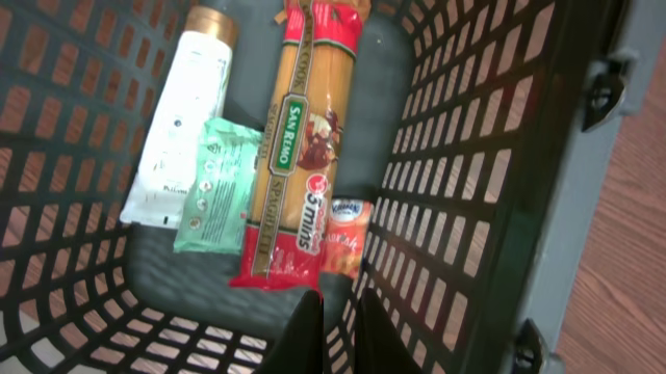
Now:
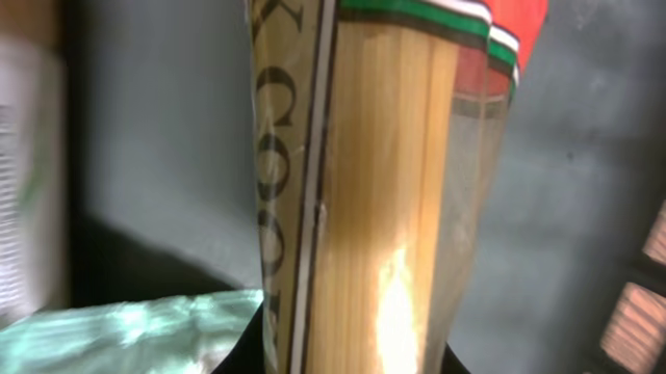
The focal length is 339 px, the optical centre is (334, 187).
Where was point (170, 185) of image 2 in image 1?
[253, 95]
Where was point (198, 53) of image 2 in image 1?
[266, 57]
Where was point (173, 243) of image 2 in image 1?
[251, 115]
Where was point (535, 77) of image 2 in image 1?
[371, 68]
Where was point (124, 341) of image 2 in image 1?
[237, 134]
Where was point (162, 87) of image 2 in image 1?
[255, 66]
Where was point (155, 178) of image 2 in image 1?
[249, 93]
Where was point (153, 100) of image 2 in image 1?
[252, 69]
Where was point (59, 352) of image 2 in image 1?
[222, 129]
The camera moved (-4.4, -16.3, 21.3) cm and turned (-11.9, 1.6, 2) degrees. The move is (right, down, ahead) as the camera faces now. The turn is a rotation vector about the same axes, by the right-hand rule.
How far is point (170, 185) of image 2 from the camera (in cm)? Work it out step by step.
In image 1: (253, 95)
Lens distortion: small
With the camera's turn undone = (253, 95) rotated by (11.9, -1.6, -2) degrees = (231, 16)
Parallax in y = 16 − 185 = -169 px
Pixels from centre = 16 − 187 = -171 px
Depth = (focal length × move down − pixels from centre × move ahead) ÷ parallax = (339 × (-16.3) − (-171) × 21.3) ÷ (-169) = (-5525.7 − (-3642.3)) ÷ (-169) = -1883.4 ÷ (-169) = 11.1 cm
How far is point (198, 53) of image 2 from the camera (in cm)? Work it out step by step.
In image 1: (266, 57)
Lens distortion: small
With the camera's turn undone = (266, 57) rotated by (11.9, -1.6, -2) degrees = (242, -30)
Parallax in y = -30 − 53 = -83 px
Pixels from centre = -30 − 187 = -217 px
Depth = (focal length × move down − pixels from centre × move ahead) ÷ parallax = (339 × (-16.3) − (-217) × 21.3) ÷ (-83) = (-5525.7 − (-4622.1)) ÷ (-83) = -903.6 ÷ (-83) = 10.9 cm
